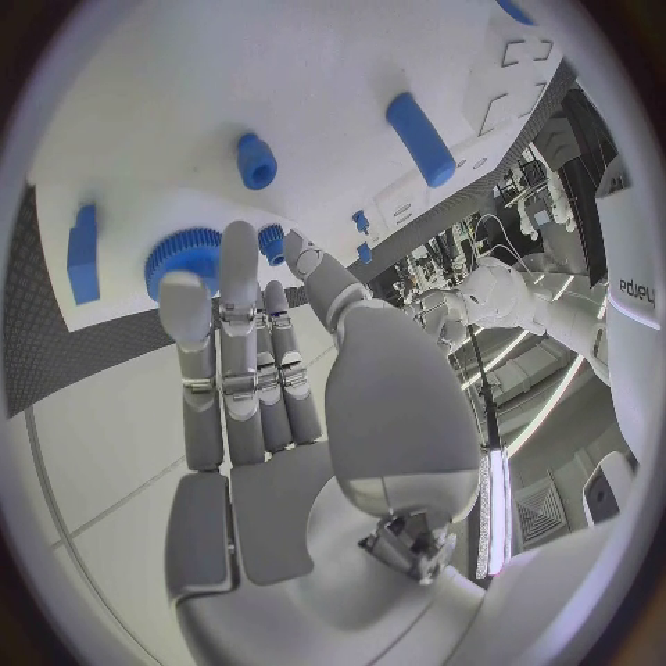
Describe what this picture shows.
A grey robotic hand reaches toward a white board fitted with blue pieces, with another robot arm and lab equipment in the background.
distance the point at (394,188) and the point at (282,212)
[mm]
115 millimetres
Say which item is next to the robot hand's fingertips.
A large blue gear is next to the robot hand's fingertips.
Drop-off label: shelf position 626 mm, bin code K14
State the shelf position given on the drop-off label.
The shelf position is 626 mm.
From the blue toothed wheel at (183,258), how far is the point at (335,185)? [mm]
106 millimetres
